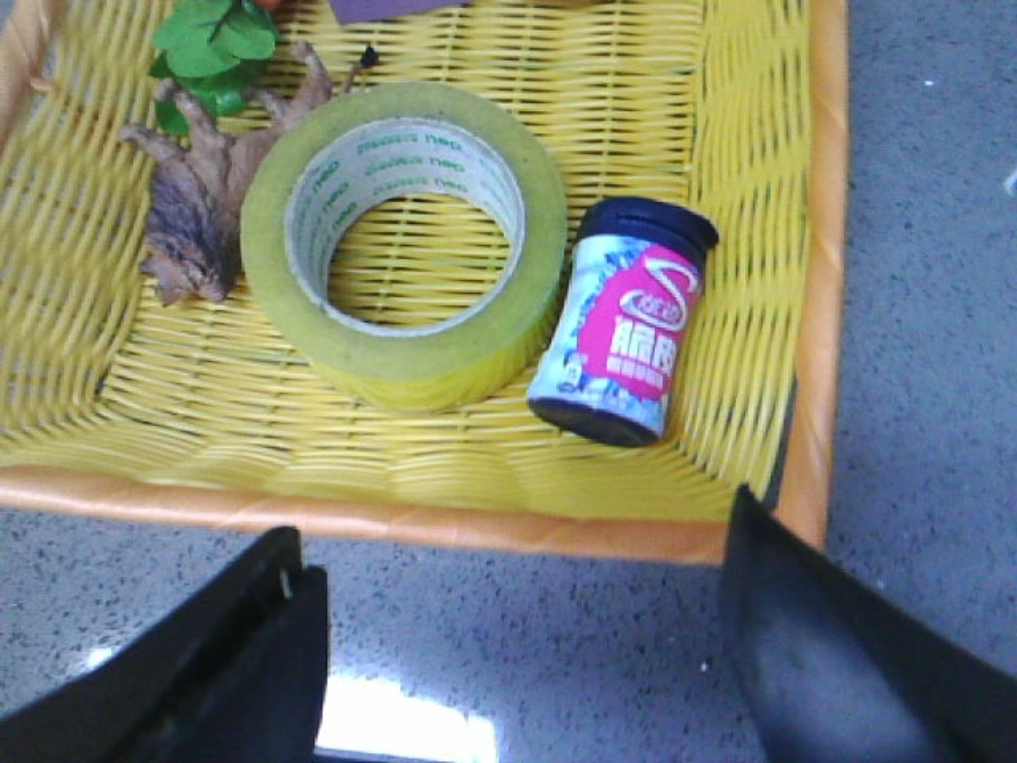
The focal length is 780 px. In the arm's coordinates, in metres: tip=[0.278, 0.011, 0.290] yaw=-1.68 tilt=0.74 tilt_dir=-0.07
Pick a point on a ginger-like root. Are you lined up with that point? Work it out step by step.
Ginger-like root: at (199, 182)
Going straight down, the gripper lands at: (541, 633)
Offset right in the image: about -0.120 m
Offset up in the image: about 0.157 m
Image right, in the arm's axes = (cos(yaw), sin(yaw)) = (cos(-1.68), sin(-1.68)) = (-0.109, -0.994)
Image up, in the arm's axes = (-sin(yaw), cos(yaw)) = (0.994, -0.109)
Move = offset right * image right + offset up * image up = -0.120 * (-0.109, -0.994) + 0.157 * (0.994, -0.109) = (0.169, 0.102) m
Goal = tip + move = (0.278, 0.011) + (0.169, 0.102) = (0.447, 0.113) m
Length of the move = sqrt(0.169^2 + 0.102^2) = 0.197 m
Lined up (within 0.02 m)? 0.197 >= 0.02, so no
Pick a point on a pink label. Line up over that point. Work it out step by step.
Pink label: at (633, 329)
Going straight down, the gripper lands at: (541, 633)
Offset right in the image: about 0.034 m
Offset up in the image: about 0.091 m
Image right, in the arm's axes = (cos(yaw), sin(yaw)) = (cos(-1.68), sin(-1.68)) = (-0.109, -0.994)
Image up, in the arm's axes = (-sin(yaw), cos(yaw)) = (0.994, -0.109)
Move = offset right * image right + offset up * image up = 0.034 * (-0.109, -0.994) + 0.091 * (0.994, -0.109) = (0.087, -0.044) m
Goal = tip + move = (0.278, 0.011) + (0.087, -0.044) = (0.365, -0.033) m
Length of the move = sqrt(0.087^2 + (-0.044)^2) = 0.097 m
Already lined up (within 0.02 m)? 0.097 >= 0.02, so no
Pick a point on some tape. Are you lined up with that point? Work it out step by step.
Tape: at (390, 142)
Going straight down, the gripper lands at: (541, 633)
Offset right in the image: about -0.049 m
Offset up in the image: about 0.170 m
Image right, in the arm's axes = (cos(yaw), sin(yaw)) = (cos(-1.68), sin(-1.68)) = (-0.109, -0.994)
Image up, in the arm's axes = (-sin(yaw), cos(yaw)) = (0.994, -0.109)
Move = offset right * image right + offset up * image up = -0.049 * (-0.109, -0.994) + 0.170 * (0.994, -0.109) = (0.174, 0.030) m
Goal = tip + move = (0.278, 0.011) + (0.174, 0.030) = (0.452, 0.041) m
Length of the move = sqrt(0.174^2 + 0.030^2) = 0.177 m
Lined up (within 0.02 m)? 0.177 >= 0.02, so no
